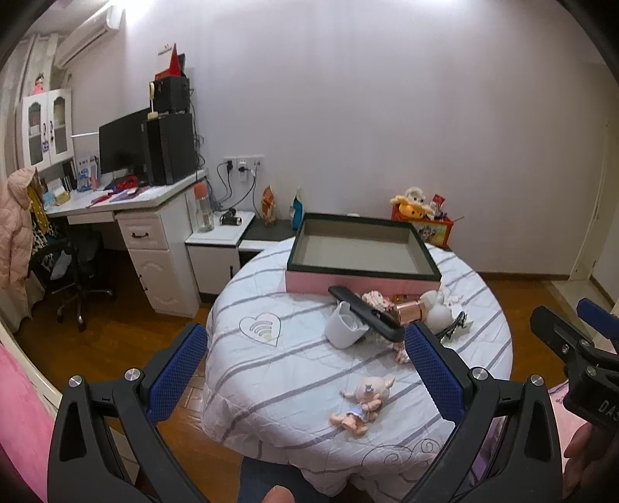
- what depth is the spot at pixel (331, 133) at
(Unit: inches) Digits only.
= 47.3
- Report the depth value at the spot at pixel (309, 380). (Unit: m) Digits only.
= 0.279
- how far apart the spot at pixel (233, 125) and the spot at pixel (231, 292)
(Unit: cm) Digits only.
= 116.1
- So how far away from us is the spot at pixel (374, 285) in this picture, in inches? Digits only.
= 15.9
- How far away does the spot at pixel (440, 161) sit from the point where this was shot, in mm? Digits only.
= 1205
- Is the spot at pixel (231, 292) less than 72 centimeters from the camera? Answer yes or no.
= Yes
